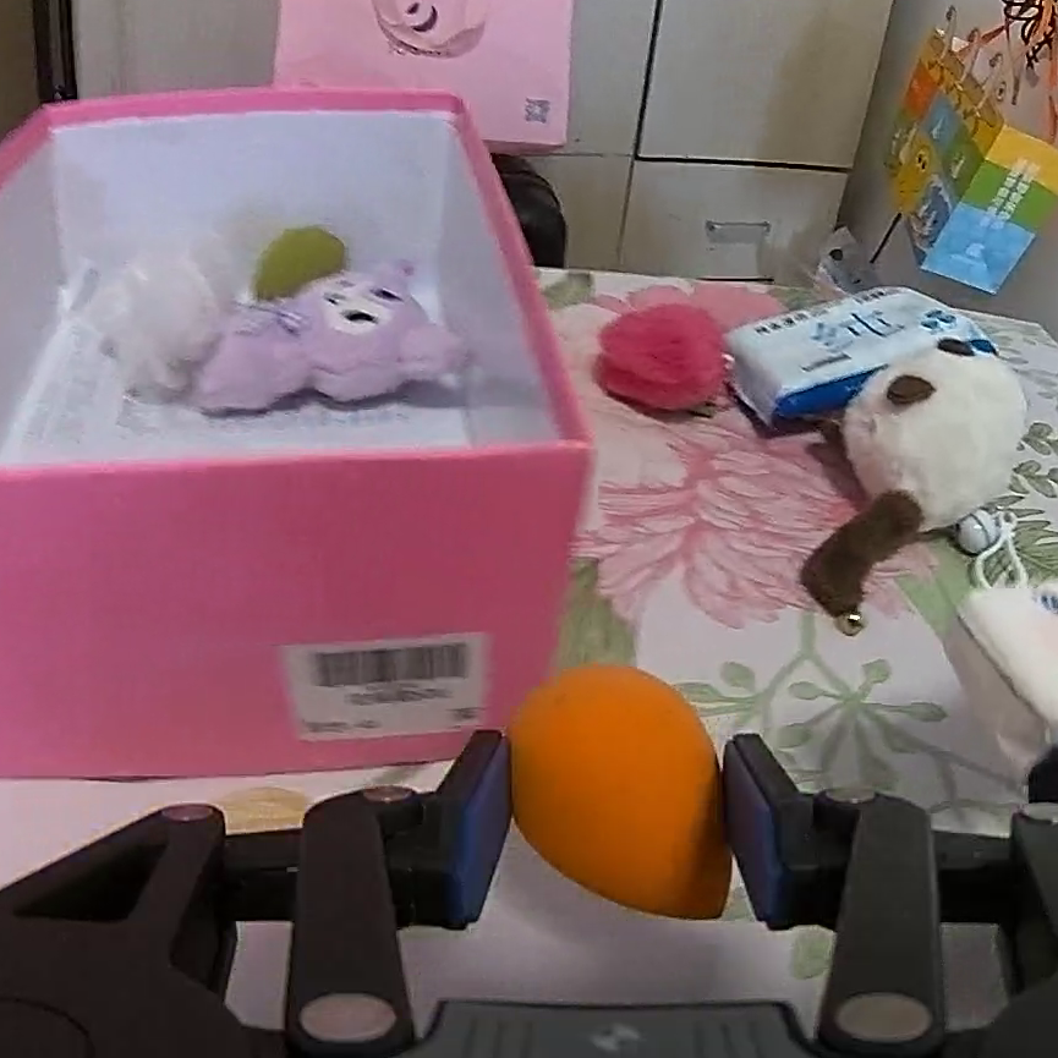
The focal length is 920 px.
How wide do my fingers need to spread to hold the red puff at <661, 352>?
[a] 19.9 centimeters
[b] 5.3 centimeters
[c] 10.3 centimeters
[b]
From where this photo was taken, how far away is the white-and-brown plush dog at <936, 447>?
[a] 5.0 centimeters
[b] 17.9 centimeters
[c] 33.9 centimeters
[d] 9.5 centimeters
[c]
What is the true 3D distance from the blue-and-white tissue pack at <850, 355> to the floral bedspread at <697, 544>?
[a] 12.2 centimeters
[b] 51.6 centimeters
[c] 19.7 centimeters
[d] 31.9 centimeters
[a]
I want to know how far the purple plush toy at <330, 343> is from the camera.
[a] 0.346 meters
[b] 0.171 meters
[a]
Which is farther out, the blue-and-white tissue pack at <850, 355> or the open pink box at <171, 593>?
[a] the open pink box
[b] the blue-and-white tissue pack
[b]
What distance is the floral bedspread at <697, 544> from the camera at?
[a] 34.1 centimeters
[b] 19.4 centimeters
[a]
